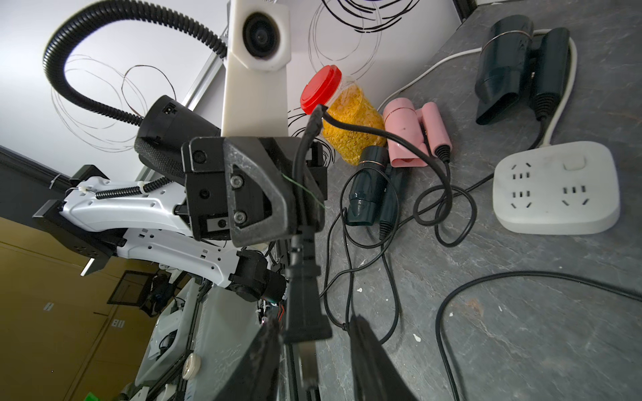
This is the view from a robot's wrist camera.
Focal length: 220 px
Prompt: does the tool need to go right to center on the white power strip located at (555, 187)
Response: Yes

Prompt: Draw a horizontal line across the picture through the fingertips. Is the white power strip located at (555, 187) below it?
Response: No

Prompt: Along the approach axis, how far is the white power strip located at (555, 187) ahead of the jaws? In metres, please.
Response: 0.167

